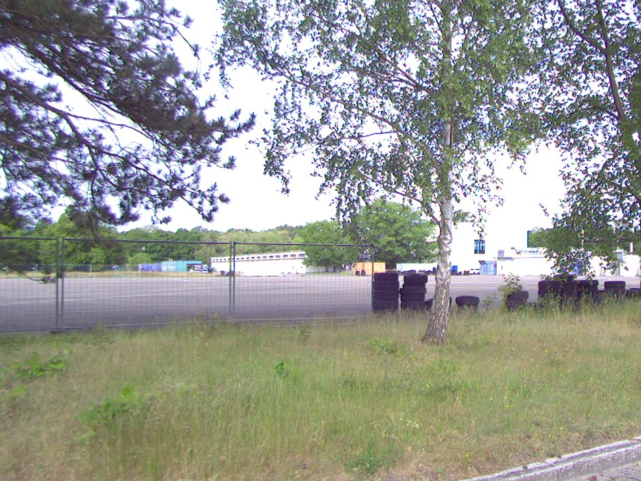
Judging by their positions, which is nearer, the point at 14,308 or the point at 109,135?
the point at 109,135

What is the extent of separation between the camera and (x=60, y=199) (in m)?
9.71

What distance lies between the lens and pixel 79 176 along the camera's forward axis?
1002cm

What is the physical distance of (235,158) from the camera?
33.1ft

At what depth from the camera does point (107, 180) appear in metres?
10.2

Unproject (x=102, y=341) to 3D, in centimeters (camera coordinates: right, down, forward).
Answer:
(-295, 135, 813)

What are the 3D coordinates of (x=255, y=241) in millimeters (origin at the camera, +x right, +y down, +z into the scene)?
(-1523, 30, 13890)

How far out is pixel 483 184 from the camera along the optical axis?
11426mm

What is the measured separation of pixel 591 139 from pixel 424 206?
183 inches

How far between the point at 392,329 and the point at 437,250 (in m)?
1.98

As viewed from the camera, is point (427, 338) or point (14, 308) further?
point (14, 308)

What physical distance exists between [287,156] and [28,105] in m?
3.95

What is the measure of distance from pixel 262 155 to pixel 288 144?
2.14 feet

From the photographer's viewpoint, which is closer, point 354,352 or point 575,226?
point 354,352

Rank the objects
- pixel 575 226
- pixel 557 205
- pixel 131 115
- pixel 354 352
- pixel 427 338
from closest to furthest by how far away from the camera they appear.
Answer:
1. pixel 354 352
2. pixel 427 338
3. pixel 131 115
4. pixel 575 226
5. pixel 557 205

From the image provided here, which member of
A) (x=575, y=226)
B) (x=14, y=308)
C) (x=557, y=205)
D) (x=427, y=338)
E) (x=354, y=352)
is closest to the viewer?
(x=354, y=352)

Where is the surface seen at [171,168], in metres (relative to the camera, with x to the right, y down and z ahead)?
(-2.57, -1.21, 10.36)

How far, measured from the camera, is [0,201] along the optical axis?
10.2 metres

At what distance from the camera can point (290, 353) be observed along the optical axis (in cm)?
793

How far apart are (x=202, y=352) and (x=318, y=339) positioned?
218 cm

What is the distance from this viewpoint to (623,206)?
11.9 m

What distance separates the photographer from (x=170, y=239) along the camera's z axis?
523 inches

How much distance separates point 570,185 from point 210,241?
28.1 ft
